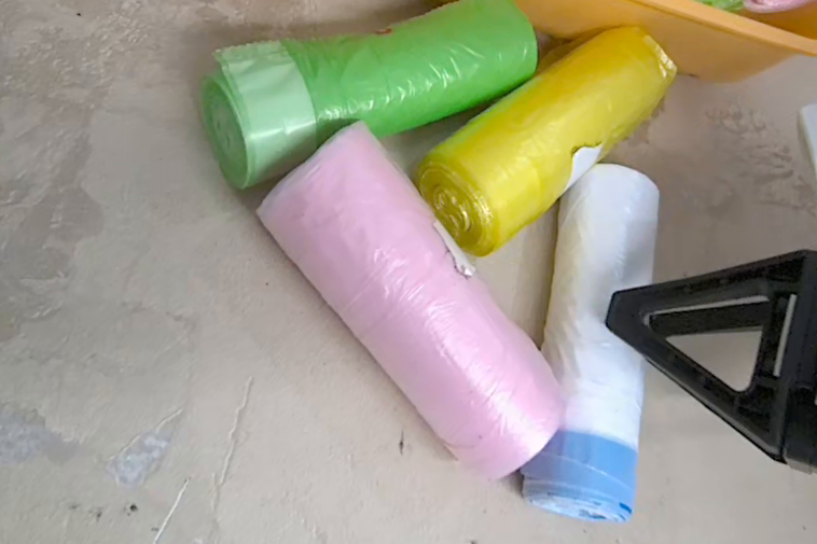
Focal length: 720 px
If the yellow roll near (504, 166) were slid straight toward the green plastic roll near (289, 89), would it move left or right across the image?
left
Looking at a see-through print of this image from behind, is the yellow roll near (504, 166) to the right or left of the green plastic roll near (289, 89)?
left
